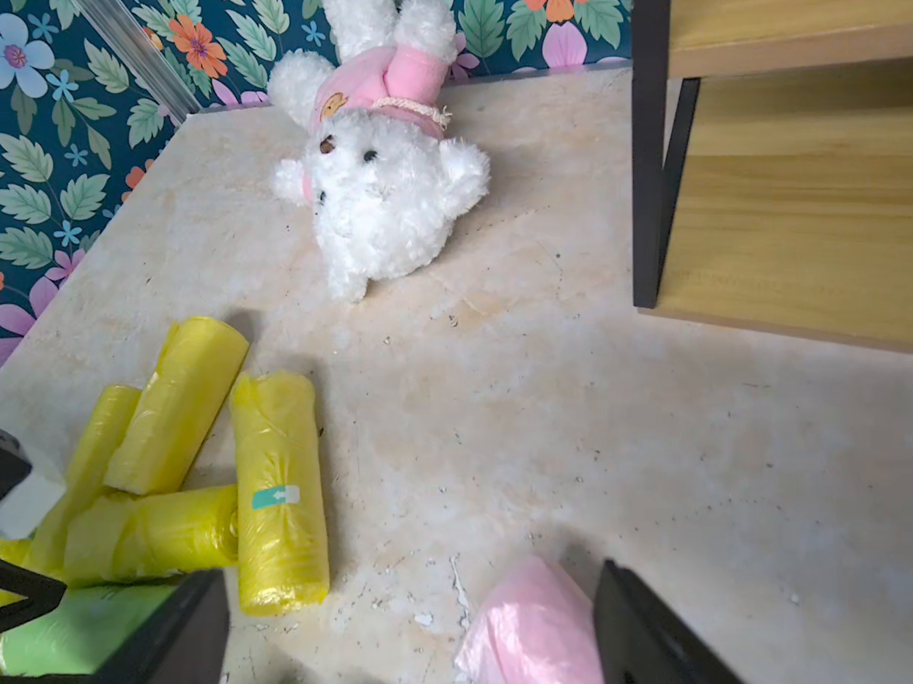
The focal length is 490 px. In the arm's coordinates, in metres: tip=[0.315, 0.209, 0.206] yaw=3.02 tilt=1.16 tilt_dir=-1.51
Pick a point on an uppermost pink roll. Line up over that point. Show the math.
Uppermost pink roll: at (539, 648)
Spot straight below the gripper: (551, 665)
Gap right in the image ~ -0.005 m
Gap up in the image ~ 0.006 m
Image right, in the arm's axes = (cos(yaw), sin(yaw)) = (cos(3.02), sin(3.02)) = (-0.993, 0.121)
Image up, in the arm's axes = (-sin(yaw), cos(yaw)) = (-0.121, -0.993)
Move = gap right * image right + gap up * image up = -0.005 * (-0.993, 0.121) + 0.006 * (-0.121, -0.993) = (0.004, -0.007) m
New position = tip + move = (0.315, 0.209) + (0.004, -0.007) = (0.319, 0.202) m
Distance to move = sqrt(0.004**2 + (-0.007)**2) = 0.008 m
Already lined up (within 0.02 m)? 0.008 < 0.02, so yes
